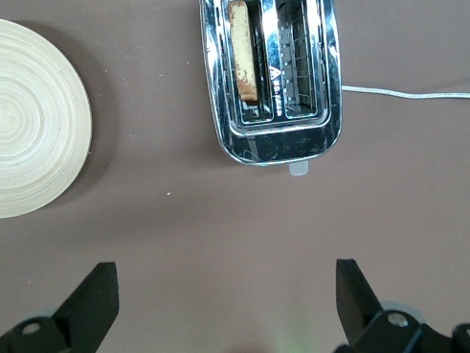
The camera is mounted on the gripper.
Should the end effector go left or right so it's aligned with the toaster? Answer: The answer is right.
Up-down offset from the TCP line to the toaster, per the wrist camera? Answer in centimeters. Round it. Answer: Shift 12 cm up to line up.
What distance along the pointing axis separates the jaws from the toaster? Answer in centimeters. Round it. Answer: Roughly 27 cm.
